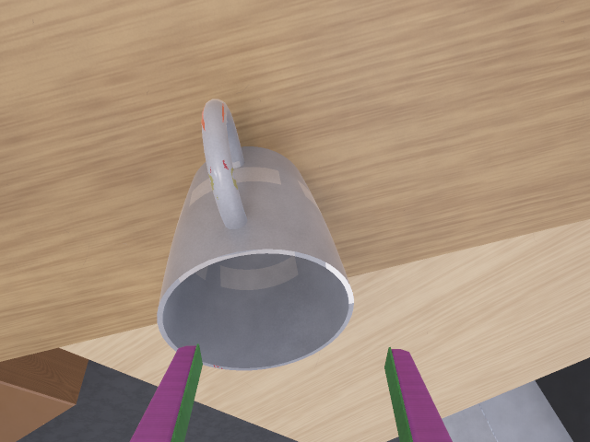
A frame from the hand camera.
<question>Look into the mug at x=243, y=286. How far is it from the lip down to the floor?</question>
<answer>92 millimeters</answer>
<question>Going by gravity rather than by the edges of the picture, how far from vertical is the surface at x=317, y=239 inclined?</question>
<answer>2 degrees</answer>
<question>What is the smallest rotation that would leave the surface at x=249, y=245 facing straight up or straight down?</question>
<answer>90 degrees</answer>
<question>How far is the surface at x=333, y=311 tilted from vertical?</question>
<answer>2 degrees</answer>
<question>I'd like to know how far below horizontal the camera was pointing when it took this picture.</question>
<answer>49 degrees</answer>
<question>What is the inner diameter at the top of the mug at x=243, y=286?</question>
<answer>86 millimeters</answer>
